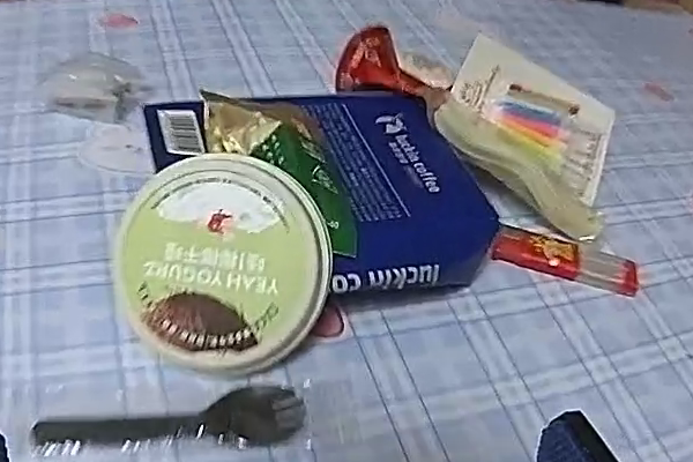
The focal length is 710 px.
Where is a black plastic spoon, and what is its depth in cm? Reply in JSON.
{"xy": [172, 425], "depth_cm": 26.4}
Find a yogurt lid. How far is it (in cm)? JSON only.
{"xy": [222, 260], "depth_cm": 27.1}
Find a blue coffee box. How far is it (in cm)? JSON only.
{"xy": [366, 194], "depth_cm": 32.2}
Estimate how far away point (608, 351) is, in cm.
31.2
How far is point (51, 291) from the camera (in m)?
0.312
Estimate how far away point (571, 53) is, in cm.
56.3
